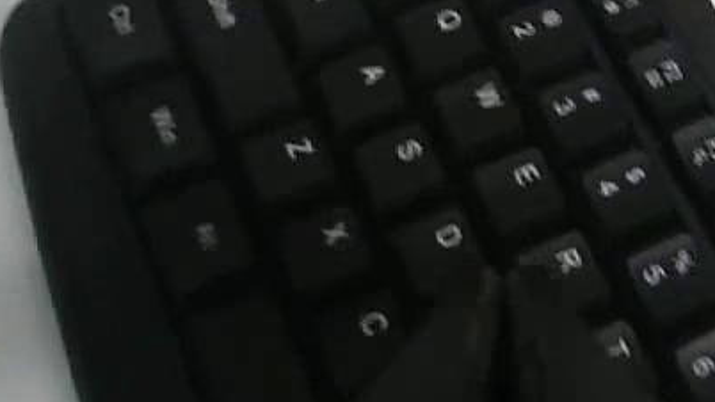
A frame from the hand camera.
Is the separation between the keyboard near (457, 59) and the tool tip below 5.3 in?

Yes

